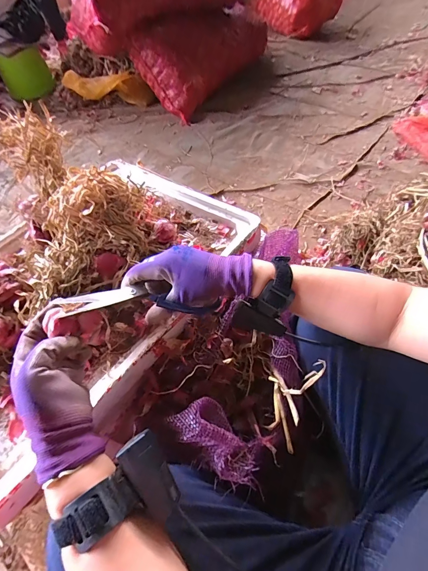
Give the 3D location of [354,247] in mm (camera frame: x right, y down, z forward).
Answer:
(414, -110, 904)

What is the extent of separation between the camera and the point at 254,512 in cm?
38.0

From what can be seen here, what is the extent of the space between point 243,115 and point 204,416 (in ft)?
5.034

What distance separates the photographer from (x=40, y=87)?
5.708ft

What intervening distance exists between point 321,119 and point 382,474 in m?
1.572

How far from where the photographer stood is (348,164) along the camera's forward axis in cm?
130.7

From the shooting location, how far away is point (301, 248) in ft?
3.285

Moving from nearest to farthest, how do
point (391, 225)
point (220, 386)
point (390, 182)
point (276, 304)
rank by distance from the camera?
1. point (276, 304)
2. point (220, 386)
3. point (391, 225)
4. point (390, 182)

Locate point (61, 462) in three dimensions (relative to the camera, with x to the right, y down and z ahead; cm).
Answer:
(-12.9, 15.0, 26.0)

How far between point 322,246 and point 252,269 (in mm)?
704

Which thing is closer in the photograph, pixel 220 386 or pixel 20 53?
pixel 220 386

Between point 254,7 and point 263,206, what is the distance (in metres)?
1.363

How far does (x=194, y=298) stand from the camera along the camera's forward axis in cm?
37.2

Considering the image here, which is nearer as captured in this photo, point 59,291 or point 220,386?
point 59,291

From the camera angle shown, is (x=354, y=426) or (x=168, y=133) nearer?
(x=354, y=426)

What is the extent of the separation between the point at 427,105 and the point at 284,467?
67.39 inches

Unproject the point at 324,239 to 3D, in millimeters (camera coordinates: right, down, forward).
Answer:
(365, -150, 1014)

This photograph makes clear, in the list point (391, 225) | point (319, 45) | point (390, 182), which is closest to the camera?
point (391, 225)

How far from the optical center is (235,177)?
4.027ft

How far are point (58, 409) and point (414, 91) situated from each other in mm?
2106

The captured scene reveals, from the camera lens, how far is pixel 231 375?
1.603 feet

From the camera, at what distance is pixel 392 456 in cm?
37.6

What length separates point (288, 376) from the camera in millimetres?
465
